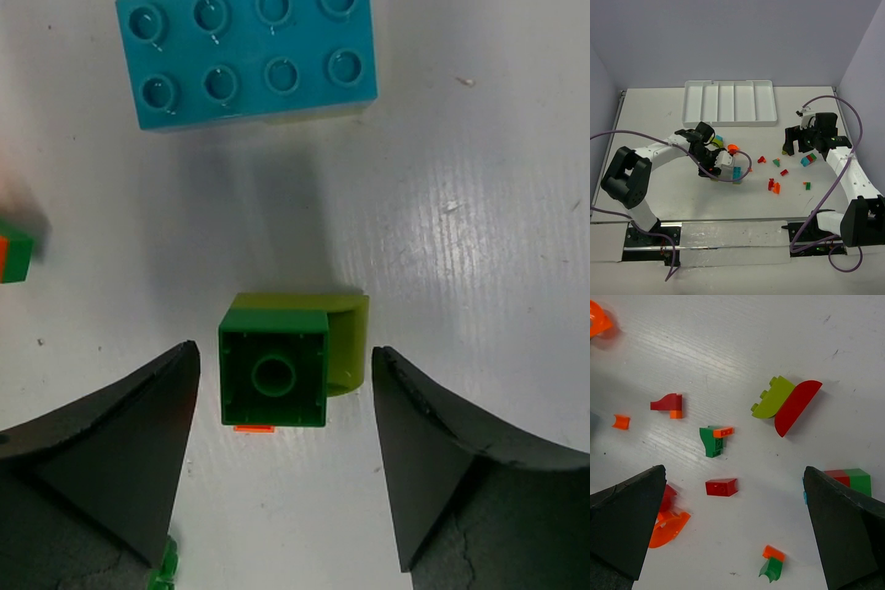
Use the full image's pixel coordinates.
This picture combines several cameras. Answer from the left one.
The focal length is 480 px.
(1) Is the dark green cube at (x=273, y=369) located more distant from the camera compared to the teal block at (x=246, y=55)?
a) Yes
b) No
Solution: a)
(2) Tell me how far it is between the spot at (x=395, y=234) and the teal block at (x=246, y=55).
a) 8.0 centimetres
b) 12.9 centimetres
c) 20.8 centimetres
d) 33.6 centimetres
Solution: a)
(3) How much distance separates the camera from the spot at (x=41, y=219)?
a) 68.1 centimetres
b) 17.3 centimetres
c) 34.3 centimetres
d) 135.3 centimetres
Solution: b)
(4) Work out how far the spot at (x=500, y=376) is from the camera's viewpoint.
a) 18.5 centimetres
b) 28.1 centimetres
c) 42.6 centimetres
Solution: a)
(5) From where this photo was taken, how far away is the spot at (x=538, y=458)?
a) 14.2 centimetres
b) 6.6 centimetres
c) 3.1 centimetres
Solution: b)
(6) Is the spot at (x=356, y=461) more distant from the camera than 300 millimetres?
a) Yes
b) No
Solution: b)
